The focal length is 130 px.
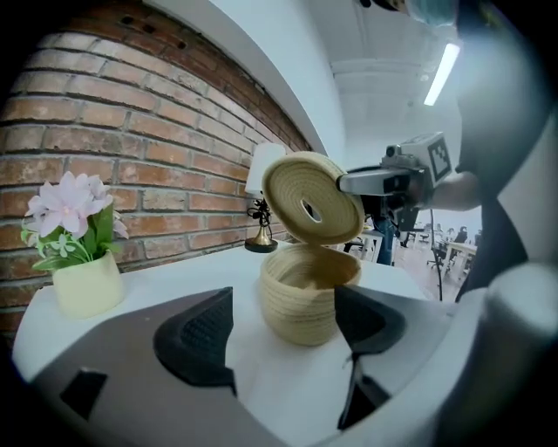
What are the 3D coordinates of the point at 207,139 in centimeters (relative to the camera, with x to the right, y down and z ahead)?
(-22.5, -25.4, 33.0)

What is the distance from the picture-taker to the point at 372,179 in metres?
0.15

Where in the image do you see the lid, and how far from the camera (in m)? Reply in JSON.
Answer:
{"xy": [312, 198], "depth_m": 0.220}

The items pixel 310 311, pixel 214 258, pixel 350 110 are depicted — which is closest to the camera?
pixel 310 311

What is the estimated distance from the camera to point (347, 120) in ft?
7.66

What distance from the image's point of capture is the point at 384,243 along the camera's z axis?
133.7 centimetres

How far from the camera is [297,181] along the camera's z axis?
0.21 m

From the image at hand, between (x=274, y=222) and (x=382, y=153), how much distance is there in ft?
9.89

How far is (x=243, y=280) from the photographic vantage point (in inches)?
11.10

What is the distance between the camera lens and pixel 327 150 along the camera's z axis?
40.54 inches

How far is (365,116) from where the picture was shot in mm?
2054

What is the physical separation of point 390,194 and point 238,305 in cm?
29.4

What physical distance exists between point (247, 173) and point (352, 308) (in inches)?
21.12

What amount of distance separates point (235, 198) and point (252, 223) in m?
0.15

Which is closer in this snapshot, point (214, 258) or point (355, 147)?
point (214, 258)

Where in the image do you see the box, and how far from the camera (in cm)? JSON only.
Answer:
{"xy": [300, 301], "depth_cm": 12.0}

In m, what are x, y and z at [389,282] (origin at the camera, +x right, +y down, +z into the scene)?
(0.312, 0.172, 0.298)

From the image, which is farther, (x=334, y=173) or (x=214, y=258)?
(x=214, y=258)

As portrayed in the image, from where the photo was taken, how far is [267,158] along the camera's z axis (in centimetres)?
41.3
